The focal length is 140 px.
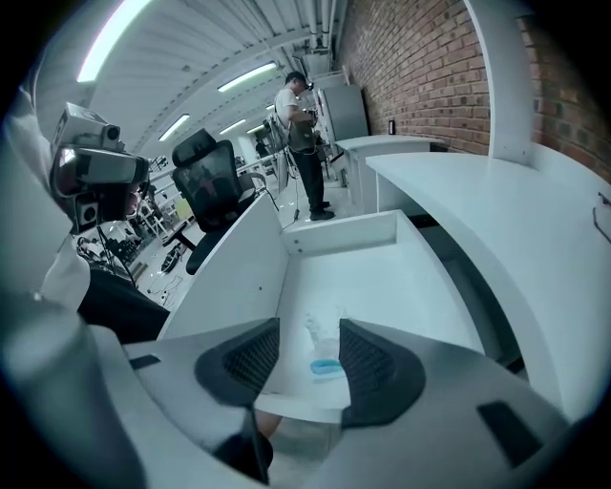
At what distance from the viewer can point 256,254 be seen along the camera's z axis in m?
0.26

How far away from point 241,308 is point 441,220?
0.25m

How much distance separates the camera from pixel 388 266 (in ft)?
0.95

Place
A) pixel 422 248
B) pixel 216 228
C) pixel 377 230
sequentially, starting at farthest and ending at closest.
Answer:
pixel 216 228 > pixel 377 230 > pixel 422 248

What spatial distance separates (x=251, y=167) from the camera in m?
2.26

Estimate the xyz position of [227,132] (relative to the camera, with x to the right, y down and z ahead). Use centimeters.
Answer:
(-212.5, -299.7, 292.7)

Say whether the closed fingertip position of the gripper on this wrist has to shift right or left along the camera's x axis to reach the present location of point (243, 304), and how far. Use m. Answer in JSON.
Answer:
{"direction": "left", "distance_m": 0.091}

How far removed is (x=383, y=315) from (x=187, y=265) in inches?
37.94

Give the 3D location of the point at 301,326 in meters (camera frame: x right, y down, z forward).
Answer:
(-0.013, 0.151, 0.250)

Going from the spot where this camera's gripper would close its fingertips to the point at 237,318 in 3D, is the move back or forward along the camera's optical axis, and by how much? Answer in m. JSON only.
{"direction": "forward", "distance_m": 0.073}

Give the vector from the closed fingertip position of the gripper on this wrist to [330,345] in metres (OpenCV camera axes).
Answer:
(0.044, 0.112, 0.104)

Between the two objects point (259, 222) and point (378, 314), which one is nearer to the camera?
point (378, 314)

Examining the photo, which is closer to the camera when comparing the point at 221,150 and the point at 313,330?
the point at 313,330

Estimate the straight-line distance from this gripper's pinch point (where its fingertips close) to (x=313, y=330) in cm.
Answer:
16.6

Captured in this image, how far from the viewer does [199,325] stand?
0.402 feet

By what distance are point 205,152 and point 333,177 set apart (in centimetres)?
248.8

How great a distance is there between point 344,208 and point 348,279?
1.57 metres

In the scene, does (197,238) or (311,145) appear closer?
(311,145)

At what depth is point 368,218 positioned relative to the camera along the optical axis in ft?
1.01

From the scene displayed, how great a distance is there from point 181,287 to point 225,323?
77.48 inches

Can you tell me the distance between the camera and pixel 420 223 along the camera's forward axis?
12.26 inches

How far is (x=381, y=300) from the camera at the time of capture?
242mm

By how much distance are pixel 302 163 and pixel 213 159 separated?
2.652 feet

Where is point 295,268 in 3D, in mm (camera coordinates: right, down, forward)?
(-33, 60, 366)

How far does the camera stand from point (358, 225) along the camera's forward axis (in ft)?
1.06

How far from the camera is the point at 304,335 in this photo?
0.23m

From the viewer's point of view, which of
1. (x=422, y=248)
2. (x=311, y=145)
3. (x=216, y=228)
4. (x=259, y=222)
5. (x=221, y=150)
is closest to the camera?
(x=422, y=248)
